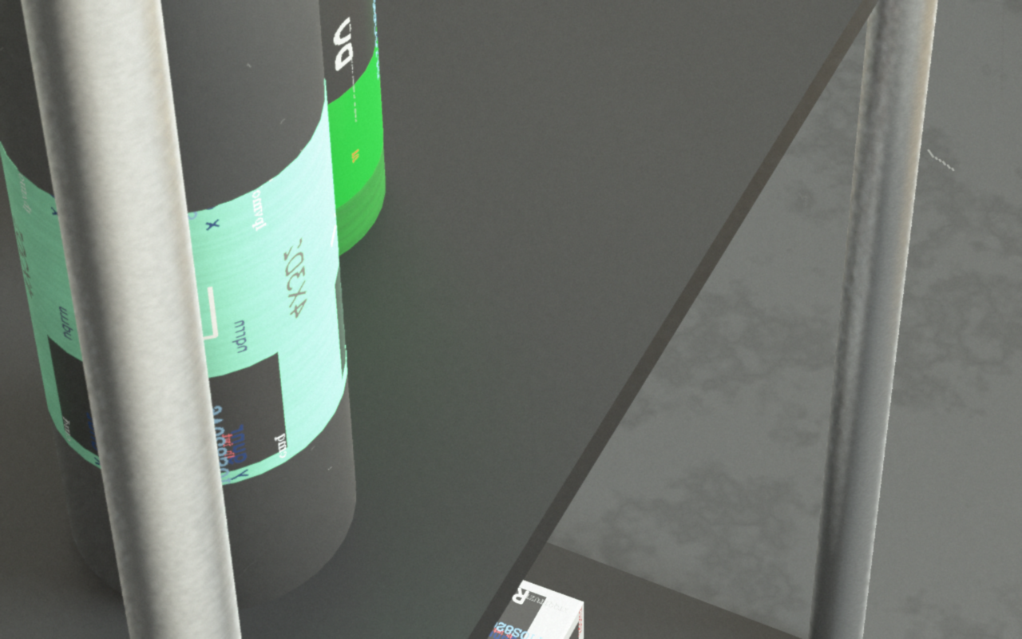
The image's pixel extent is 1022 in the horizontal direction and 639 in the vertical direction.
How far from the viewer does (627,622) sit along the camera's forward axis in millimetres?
1009

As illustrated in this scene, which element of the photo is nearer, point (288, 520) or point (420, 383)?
point (288, 520)

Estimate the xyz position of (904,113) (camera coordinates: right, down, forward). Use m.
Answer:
(0.102, -0.053, 0.813)

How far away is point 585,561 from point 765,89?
1.054ft

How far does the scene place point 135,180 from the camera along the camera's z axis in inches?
15.94

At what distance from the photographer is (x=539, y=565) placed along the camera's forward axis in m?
1.025

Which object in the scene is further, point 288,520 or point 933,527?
point 933,527

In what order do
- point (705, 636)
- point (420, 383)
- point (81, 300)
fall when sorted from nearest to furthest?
1. point (81, 300)
2. point (420, 383)
3. point (705, 636)

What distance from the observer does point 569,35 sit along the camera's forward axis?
749mm

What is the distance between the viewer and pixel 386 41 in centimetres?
74.8

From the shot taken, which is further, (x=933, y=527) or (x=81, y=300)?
(x=933, y=527)

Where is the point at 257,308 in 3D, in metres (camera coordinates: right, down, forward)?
(-0.046, -0.002, 0.574)

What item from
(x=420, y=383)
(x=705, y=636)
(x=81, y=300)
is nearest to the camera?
(x=81, y=300)

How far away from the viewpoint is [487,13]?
0.754 metres

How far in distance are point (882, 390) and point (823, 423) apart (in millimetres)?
182

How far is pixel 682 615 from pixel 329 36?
40.0 centimetres

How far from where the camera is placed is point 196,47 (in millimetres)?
528

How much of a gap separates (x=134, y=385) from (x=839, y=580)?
0.552 m

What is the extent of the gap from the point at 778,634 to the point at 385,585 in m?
0.386

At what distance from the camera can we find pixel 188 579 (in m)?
0.467

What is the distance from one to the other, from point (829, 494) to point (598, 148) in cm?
24.2

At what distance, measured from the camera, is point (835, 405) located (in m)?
0.906

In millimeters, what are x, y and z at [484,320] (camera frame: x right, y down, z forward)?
(-6, 0, 687)
